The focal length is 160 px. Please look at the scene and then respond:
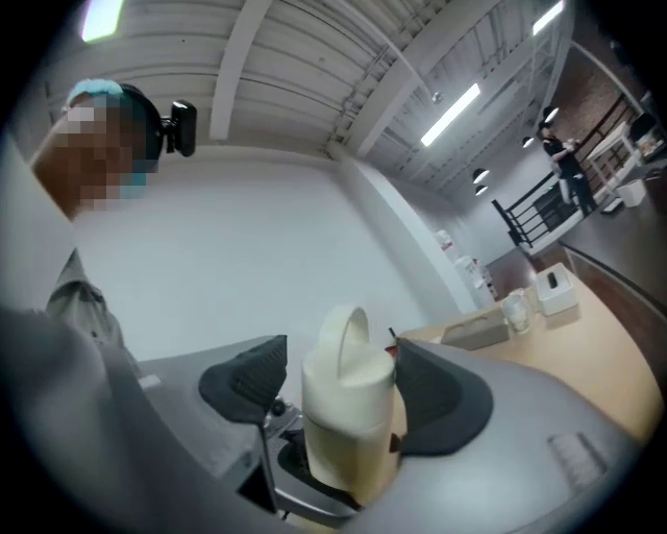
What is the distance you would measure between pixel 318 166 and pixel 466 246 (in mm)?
4124

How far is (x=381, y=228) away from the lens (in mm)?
1520

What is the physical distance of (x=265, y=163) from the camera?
1.242 meters

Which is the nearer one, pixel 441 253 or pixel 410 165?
pixel 441 253

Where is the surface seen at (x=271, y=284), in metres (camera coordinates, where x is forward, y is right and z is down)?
(0.782, -0.348, 0.122)

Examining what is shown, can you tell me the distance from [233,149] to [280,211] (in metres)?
0.724

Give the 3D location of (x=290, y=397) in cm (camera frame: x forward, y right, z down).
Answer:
(55.2, -21.1, 60.6)

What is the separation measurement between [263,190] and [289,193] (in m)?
0.210

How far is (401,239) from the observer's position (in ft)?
4.596

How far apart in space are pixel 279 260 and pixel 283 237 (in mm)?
172

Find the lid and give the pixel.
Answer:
[349,355]

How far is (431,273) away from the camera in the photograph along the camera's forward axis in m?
1.260

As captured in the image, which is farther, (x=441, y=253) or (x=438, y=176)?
(x=438, y=176)

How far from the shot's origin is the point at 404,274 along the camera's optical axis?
1.405m

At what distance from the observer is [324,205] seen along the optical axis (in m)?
1.327

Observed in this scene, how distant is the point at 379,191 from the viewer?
148.0 centimetres

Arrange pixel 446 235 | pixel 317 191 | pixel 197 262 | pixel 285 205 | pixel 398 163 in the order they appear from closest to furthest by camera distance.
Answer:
pixel 197 262
pixel 285 205
pixel 317 191
pixel 446 235
pixel 398 163

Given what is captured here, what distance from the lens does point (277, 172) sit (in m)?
1.258
